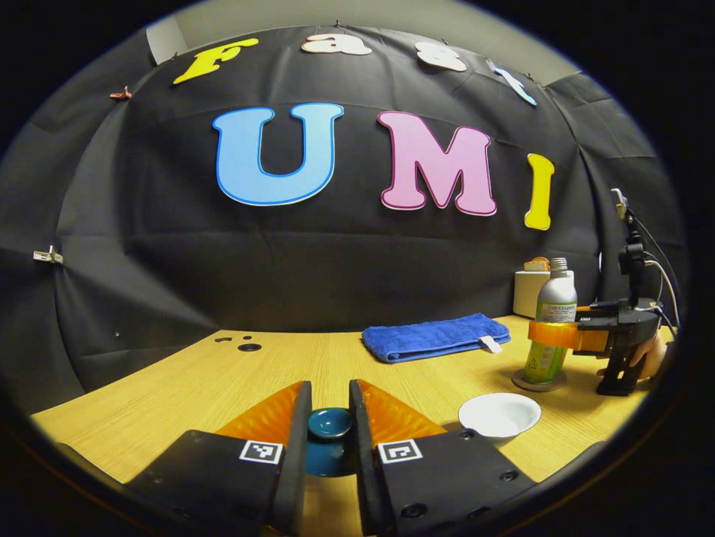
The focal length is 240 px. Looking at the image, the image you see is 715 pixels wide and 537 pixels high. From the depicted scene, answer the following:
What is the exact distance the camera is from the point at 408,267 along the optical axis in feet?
1.967

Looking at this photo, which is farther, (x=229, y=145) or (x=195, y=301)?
(x=195, y=301)

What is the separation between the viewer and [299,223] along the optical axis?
1.735 feet

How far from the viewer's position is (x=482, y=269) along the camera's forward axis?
644mm

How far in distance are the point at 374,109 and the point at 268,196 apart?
15.40 inches

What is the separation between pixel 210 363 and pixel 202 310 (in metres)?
0.243

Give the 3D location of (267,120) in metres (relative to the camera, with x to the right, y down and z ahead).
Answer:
(-0.207, -0.423, 0.456)

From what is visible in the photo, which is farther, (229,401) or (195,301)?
(195,301)

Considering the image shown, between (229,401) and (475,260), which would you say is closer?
(229,401)

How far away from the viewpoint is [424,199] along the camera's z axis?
22.30 inches

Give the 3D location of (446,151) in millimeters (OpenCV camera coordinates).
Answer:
(254, -360, 553)

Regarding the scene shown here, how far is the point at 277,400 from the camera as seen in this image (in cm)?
10.5

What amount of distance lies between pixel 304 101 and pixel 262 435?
70.6 cm

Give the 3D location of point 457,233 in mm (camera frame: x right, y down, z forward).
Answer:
(275, -107, 606)

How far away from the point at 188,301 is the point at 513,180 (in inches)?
40.99

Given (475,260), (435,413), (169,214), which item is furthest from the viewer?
(475,260)

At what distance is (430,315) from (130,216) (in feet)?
2.972

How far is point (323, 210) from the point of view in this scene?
533 mm

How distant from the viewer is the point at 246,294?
0.539 m

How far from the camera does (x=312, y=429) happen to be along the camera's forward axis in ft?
0.295

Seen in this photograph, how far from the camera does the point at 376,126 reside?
20.26 inches

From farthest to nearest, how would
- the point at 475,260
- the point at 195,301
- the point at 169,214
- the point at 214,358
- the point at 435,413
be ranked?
the point at 475,260 > the point at 195,301 > the point at 169,214 > the point at 214,358 > the point at 435,413

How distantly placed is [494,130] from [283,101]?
65.3 cm
